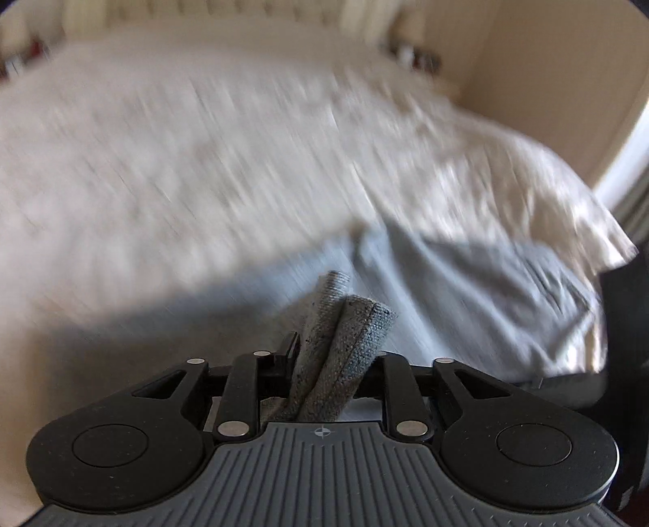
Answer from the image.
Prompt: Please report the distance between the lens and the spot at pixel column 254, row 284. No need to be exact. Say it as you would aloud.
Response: two hundred sixty-seven millimetres

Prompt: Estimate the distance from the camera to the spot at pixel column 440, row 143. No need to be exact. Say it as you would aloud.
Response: five hundred ninety-two millimetres

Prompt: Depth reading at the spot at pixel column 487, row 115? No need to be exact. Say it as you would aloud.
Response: one thousand five hundred seventy millimetres

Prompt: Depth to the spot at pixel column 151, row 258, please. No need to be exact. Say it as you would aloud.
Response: two hundred fifty-four millimetres

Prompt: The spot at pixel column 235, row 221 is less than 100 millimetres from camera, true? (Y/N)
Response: N

